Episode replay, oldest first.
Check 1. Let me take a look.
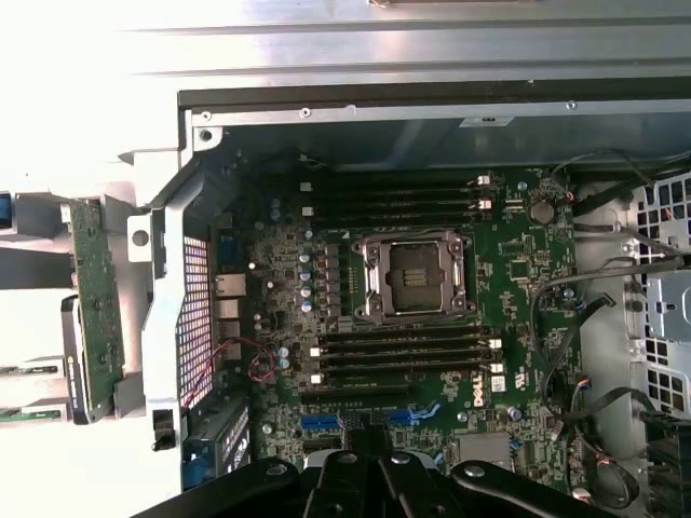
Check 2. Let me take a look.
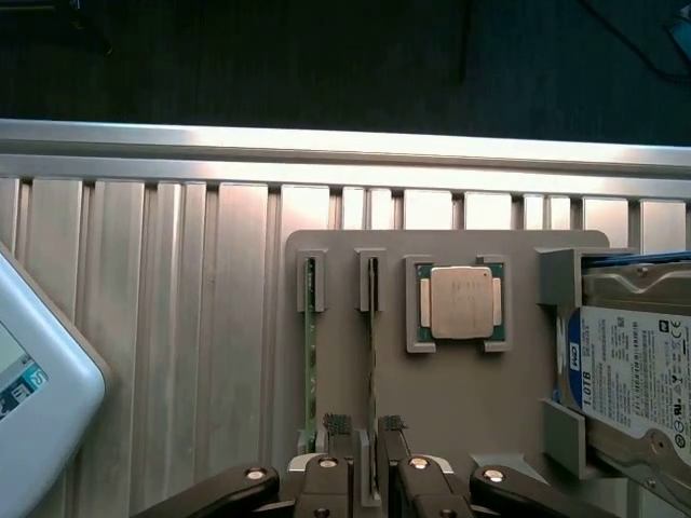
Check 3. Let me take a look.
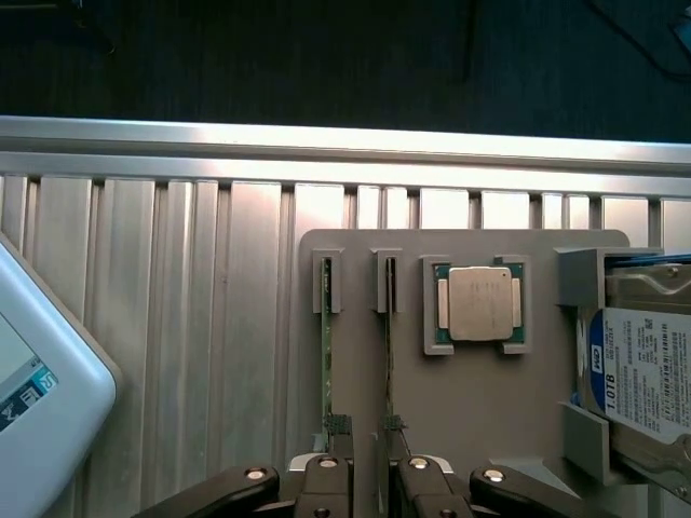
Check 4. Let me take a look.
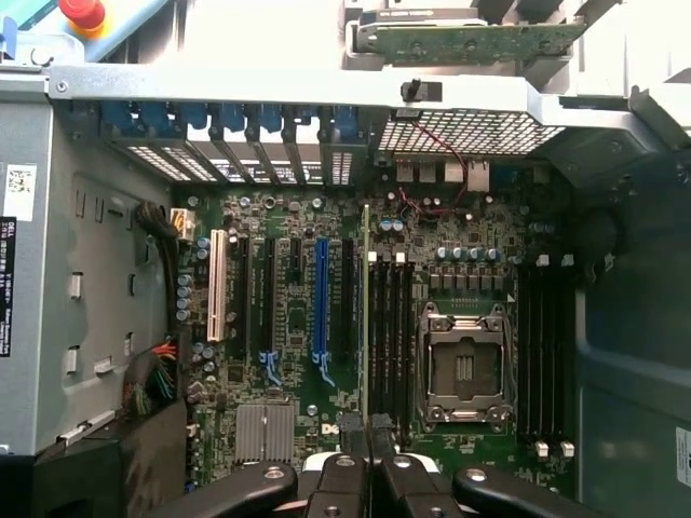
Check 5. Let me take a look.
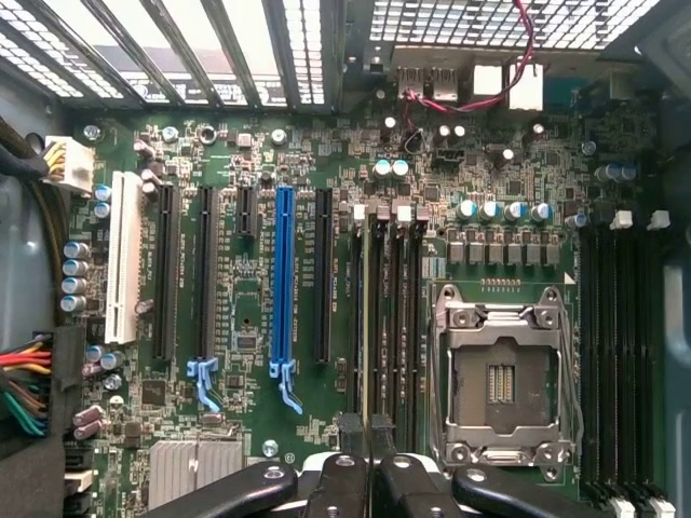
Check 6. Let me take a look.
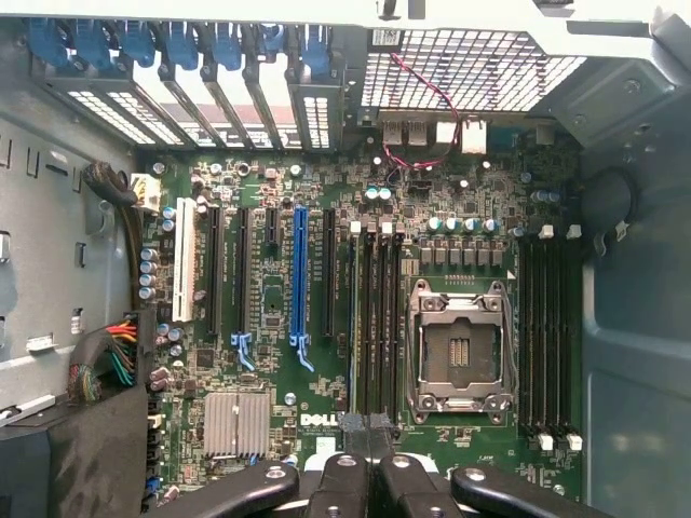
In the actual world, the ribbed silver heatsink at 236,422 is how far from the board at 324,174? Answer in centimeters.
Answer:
18.8
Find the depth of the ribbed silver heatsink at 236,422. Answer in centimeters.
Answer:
29.6
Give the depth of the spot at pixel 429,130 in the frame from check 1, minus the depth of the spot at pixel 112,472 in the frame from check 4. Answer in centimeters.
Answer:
5.5
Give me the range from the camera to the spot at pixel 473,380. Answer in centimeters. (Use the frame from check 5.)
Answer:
22.4
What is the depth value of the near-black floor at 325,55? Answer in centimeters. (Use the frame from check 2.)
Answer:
113.7
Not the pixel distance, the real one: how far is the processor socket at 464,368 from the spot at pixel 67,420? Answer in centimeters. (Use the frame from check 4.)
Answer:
26.9
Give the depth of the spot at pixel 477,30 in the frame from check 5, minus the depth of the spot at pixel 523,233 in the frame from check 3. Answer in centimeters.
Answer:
-8.0
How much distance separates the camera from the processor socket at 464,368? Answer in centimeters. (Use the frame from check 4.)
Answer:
34.1
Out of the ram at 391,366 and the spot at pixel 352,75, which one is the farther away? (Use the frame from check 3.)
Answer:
spot at pixel 352,75
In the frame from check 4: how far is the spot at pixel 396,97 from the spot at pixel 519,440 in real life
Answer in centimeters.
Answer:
28.6
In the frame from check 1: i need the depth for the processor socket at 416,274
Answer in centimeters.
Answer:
36.2
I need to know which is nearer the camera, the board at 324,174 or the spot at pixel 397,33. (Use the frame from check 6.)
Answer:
spot at pixel 397,33
